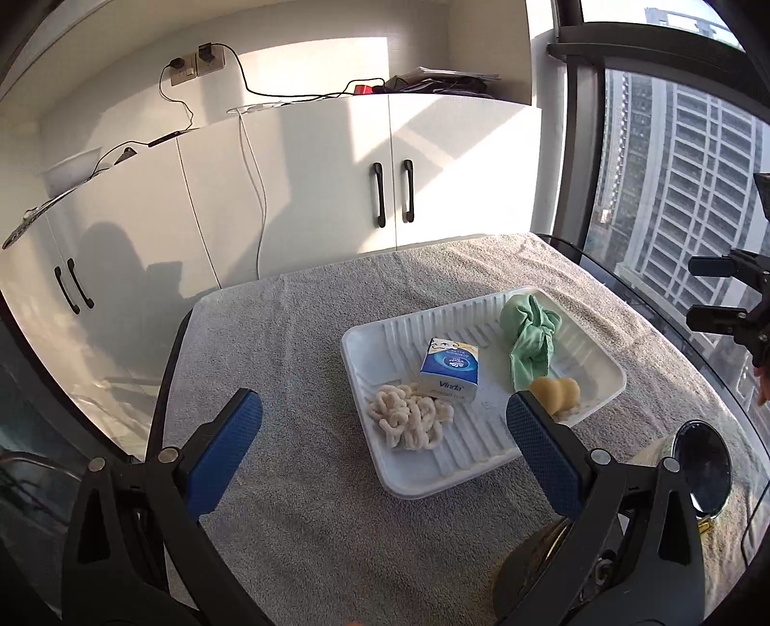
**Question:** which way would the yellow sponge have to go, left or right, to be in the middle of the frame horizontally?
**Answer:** left

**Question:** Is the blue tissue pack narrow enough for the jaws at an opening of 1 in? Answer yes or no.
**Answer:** No.

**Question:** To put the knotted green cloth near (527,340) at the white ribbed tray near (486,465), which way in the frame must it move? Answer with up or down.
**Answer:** down

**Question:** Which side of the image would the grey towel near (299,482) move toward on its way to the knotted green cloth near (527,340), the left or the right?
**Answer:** right

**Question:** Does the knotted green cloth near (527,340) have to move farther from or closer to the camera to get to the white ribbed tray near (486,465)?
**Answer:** closer

